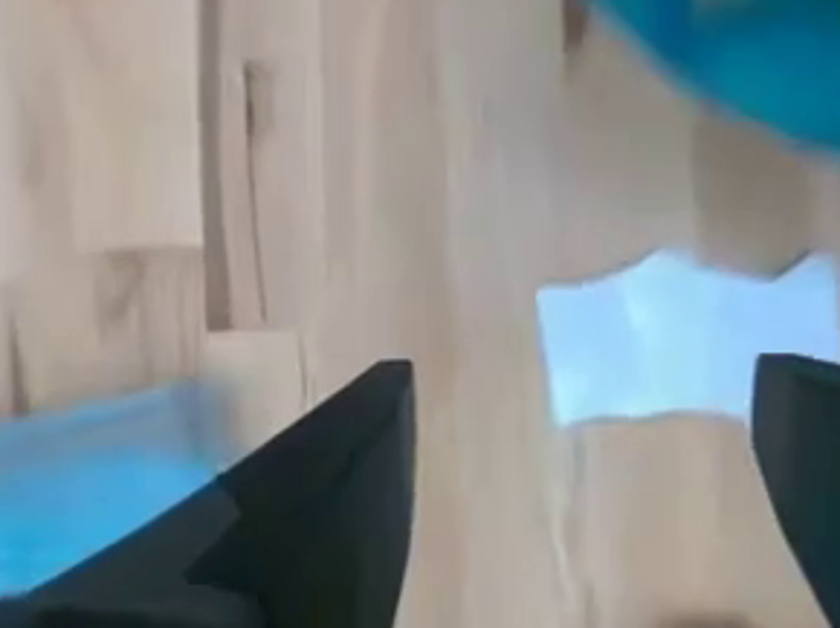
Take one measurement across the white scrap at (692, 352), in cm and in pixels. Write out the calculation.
Real span ≈ 5.5 cm
Opposite edges: (688, 257), (696, 413)
Span in the image = √((696 − 688)² + (413 − 257)²) = 156 px
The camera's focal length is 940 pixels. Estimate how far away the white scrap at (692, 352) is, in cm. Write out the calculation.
Depth = focal length × real span / span in the image = 940 × 5.5 / 156 = 33.1 cm
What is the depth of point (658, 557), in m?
0.33
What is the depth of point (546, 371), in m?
0.33
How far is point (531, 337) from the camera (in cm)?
33.2
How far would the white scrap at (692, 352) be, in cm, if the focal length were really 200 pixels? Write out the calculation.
Depth = focal length × real span / span in the image = 200 × 5.5 / 156 = 7.1 cm
